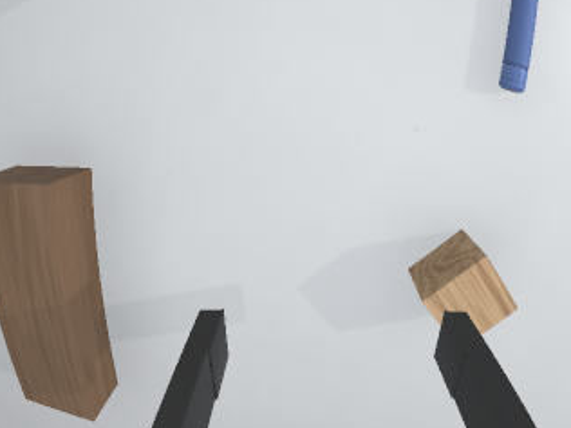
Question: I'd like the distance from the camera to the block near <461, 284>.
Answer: around 5 in

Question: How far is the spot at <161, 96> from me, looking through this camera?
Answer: around 5 in

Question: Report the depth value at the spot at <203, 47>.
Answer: around 5 in

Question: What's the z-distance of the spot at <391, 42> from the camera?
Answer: around 5 in

